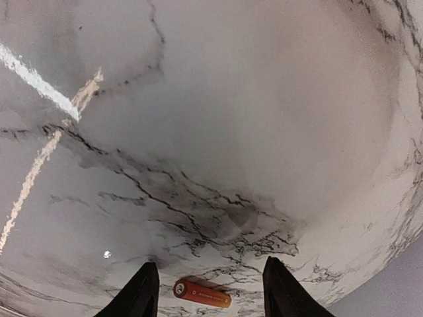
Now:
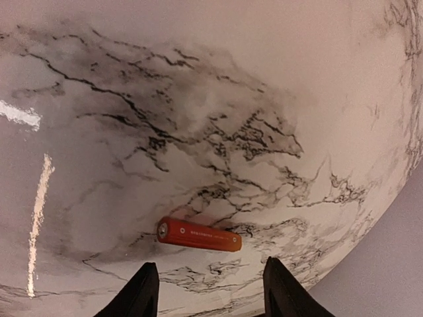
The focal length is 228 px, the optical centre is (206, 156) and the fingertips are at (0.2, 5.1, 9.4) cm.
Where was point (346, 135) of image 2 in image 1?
[336, 242]
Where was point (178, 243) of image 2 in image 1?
[188, 299]
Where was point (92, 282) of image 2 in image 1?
[103, 303]
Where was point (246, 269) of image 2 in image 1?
[224, 315]
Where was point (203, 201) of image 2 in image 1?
[214, 274]
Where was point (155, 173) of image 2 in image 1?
[190, 256]
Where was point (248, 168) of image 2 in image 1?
[254, 260]
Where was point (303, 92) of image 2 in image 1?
[314, 221]
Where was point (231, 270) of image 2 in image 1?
[212, 313]
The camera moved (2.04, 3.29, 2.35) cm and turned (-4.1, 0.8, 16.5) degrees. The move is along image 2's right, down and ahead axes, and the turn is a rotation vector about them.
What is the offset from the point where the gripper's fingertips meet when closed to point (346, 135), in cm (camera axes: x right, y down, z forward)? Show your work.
Same point in image 1: (336, 242)
Lens distortion: too large to triangulate
Estimated depth: about 10.8 cm
Right of the camera: about 7.6 cm
Down from the camera: about -1.2 cm
Offset = (right, down, depth) - fingertips = (7.6, -1.2, 10.8) - (0.2, 5.1, 9.4) = (7.4, -6.3, 1.4) cm
Would the fingertips close on that exact spot? no
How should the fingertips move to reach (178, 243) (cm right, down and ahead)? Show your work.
Same point in image 1: (188, 299)
Lens distortion: too large to triangulate
Estimated depth: about 8.9 cm
Right of the camera = (x - centre x) * depth / focal length = (178 - 206) * 8.9 / 228 = -1.1 cm
Down from the camera = (y - centre y) * depth / focal length = (243 - 156) * 8.9 / 228 = 3.4 cm
Offset = (right, down, depth) - fingertips = (-1.1, 3.4, 8.9) - (0.2, 5.1, 9.4) = (-1.3, -1.7, -0.5) cm
Would the fingertips close on that exact spot? maybe
